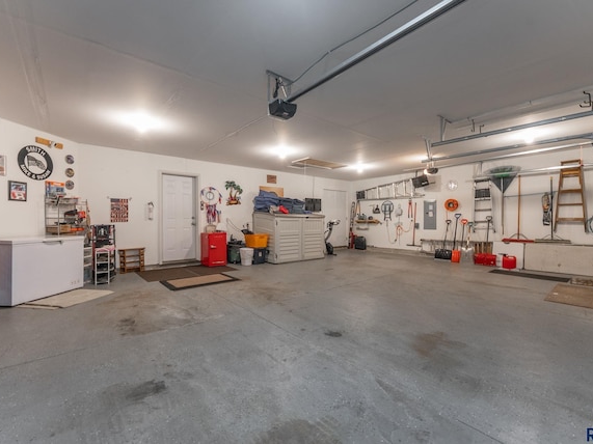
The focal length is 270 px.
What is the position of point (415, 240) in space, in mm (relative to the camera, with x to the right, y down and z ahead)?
(3804, 581, 8470)

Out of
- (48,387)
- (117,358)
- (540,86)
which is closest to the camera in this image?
(48,387)

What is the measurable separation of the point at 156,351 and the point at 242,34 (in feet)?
9.04

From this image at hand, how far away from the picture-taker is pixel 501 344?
2.44 metres

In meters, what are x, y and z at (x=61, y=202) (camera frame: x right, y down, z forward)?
(-4.21, -0.34, 4.87)

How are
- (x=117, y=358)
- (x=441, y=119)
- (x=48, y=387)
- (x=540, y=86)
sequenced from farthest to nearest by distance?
(x=441, y=119) → (x=540, y=86) → (x=117, y=358) → (x=48, y=387)

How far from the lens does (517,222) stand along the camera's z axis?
256 inches

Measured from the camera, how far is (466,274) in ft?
18.2

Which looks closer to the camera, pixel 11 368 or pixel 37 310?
pixel 11 368

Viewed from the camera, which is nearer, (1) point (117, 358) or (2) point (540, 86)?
(1) point (117, 358)

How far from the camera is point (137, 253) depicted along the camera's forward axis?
598 cm

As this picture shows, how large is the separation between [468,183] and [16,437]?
8.82 meters

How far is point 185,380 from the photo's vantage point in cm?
192

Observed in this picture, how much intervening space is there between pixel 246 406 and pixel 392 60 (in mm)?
3048

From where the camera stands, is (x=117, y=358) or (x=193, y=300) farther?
(x=193, y=300)

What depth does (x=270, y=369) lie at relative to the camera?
2.06 meters

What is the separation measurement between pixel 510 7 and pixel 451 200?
21.3ft

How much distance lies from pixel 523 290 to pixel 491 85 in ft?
10.8

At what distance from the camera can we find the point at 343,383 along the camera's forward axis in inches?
74.2

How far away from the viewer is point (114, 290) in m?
4.22

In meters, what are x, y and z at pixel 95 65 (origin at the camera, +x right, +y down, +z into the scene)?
(-1.95, -1.51, 2.62)

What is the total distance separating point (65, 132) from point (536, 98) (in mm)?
7073

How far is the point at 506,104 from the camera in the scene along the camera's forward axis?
11.3 feet
